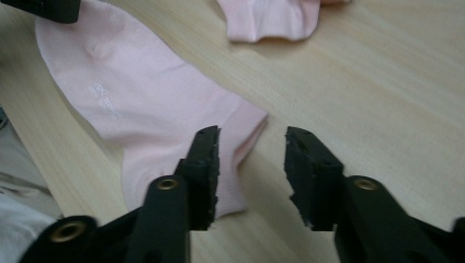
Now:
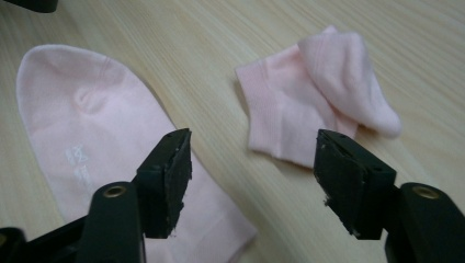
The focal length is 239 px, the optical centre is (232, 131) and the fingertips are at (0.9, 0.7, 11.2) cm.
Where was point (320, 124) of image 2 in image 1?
[285, 3]
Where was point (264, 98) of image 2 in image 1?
[236, 2]
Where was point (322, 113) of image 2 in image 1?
out of view
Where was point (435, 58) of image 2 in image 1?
out of view
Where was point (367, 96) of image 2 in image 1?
out of view
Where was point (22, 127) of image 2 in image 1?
[47, 69]
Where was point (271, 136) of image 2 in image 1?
[245, 26]
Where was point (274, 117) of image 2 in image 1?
[246, 11]
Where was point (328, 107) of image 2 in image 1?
out of view
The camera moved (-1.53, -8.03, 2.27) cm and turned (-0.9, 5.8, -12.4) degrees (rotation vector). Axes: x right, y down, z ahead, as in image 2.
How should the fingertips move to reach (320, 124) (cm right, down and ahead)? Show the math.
Same point in image 1: (285, 3)
Lens distortion: small
Corrected for the turn = (285, 3) rotated by (0.9, -5.8, 12.4) degrees = (287, 13)
Parallax in y = 13 - 124 = -111 px
Pixels from centre = 13 - 131 = -118 px
Depth = (focal length · move down - pixels from centre · move ahead) / parallax = (239 · (-8.03) - (-118) · 2.27) / (-111) = (-1919.17 - (-267.86)) / (-111) = -1651.31 / (-111) = 14.9 cm
Right of the camera = (x - centre x) · depth / focal length = (320 - 232) · 14.9 / 239 = 5.5 cm
Down from the camera = (y - centre y) · depth / focal length = (124 - 131) · 14.9 / 239 = -0.4 cm
Offset = (right, down, depth) - fingertips = (5.5, -0.4, 14.9) - (0.9, 0.7, 11.2) = (4.6, -1.1, 3.7) cm
Between the fingers? no
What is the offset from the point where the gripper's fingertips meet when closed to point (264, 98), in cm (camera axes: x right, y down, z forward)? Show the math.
Same point in image 1: (236, 2)
Lens distortion: small
Corrected for the turn = (236, 2) rotated by (0.9, -5.8, 12.4) degrees = (240, -1)
Parallax in y = -1 - 98 = -99 px
Pixels from centre = -1 - 131 = -132 px
Depth = (focal length · move down - pixels from centre · move ahead) / parallax = (239 · (-8.03) - (-132) · 2.27) / (-99) = (-1919.17 - (-299.64)) / (-99) = -1619.53 / (-99) = 16.4 cm
Right of the camera = (x - centre x) · depth / focal length = (264 - 232) · 16.4 / 239 = 2.2 cm
Down from the camera = (y - centre y) · depth / focal length = (98 - 131) · 16.4 / 239 = -2.3 cm
Offset = (right, down, depth) - fingertips = (2.2, -2.3, 16.4) - (0.9, 0.7, 11.2) = (1.3, -3.0, 5.2) cm
Between the fingers? no
